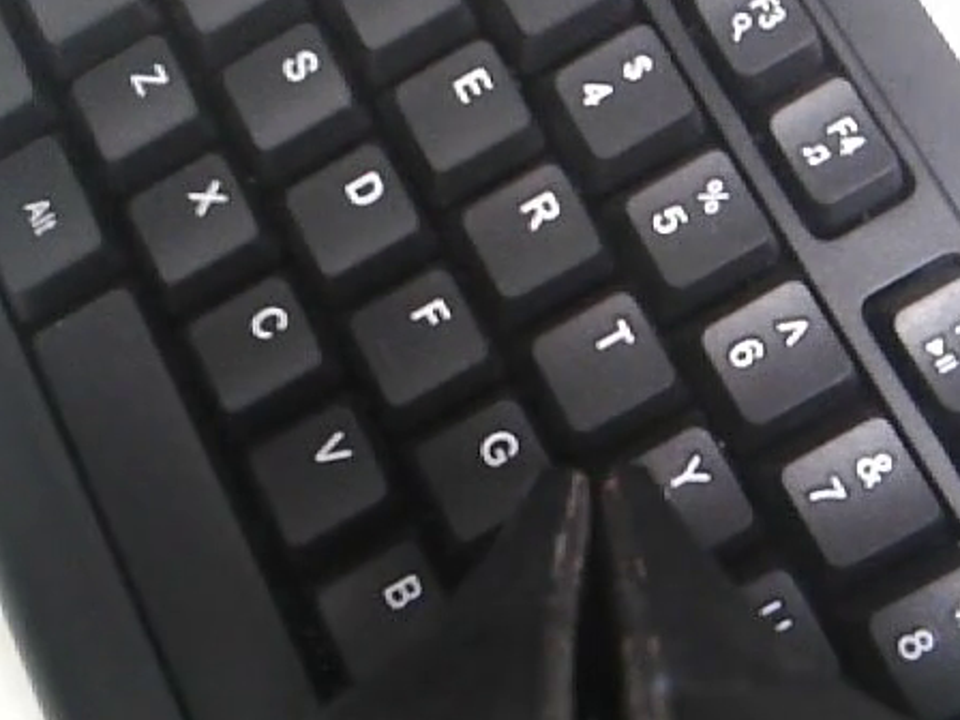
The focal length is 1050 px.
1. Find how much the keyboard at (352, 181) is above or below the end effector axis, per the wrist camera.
up: 4.1 centimeters
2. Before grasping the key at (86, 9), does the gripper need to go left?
yes
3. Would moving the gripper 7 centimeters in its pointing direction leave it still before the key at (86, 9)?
no
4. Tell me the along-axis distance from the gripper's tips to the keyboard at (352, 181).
3.4 centimeters
